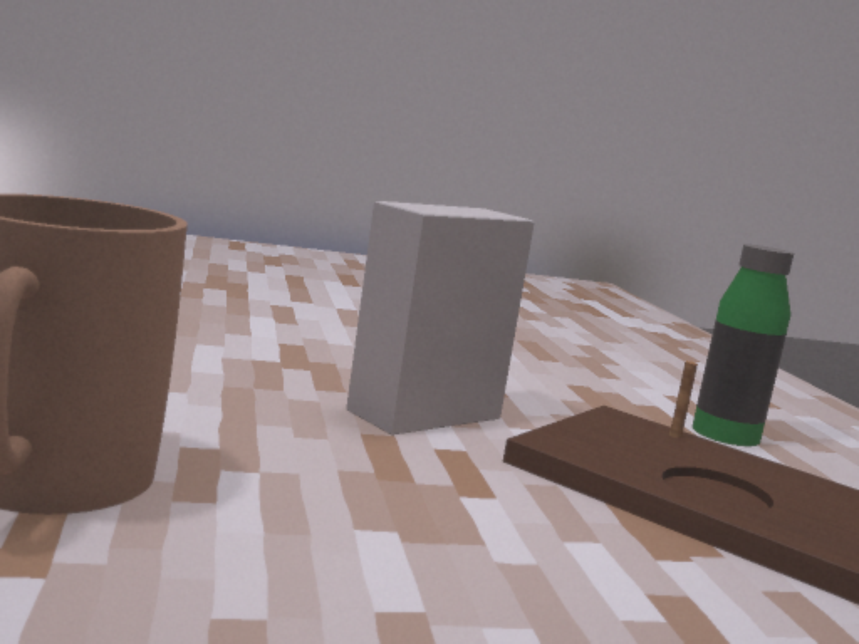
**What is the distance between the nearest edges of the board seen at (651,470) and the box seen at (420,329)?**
4.0 centimetres

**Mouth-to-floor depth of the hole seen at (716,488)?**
0.5 centimetres

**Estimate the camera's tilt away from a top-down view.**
78 deg

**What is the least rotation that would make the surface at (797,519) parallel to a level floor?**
0 deg

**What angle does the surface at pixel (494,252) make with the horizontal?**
90 deg

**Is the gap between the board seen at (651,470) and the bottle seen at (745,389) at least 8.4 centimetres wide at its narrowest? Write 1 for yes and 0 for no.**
0

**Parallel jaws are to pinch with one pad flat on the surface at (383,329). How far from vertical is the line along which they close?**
90 deg

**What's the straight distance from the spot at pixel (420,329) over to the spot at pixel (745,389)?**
21.5 centimetres

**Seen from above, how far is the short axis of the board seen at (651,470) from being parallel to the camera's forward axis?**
38 deg

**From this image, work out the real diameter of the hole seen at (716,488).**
5.3 centimetres

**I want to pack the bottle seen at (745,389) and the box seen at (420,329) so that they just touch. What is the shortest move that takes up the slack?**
13.3 centimetres

